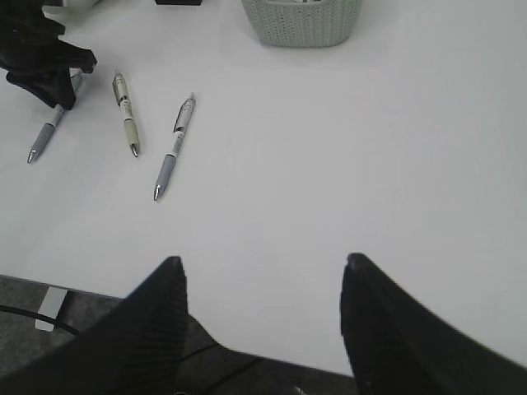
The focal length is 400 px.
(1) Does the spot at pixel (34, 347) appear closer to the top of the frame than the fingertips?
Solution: no
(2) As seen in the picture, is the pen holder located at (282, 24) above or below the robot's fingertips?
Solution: above
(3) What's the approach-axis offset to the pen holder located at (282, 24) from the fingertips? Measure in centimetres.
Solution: 41.8
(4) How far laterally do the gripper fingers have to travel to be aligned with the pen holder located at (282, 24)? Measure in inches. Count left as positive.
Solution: -1.3
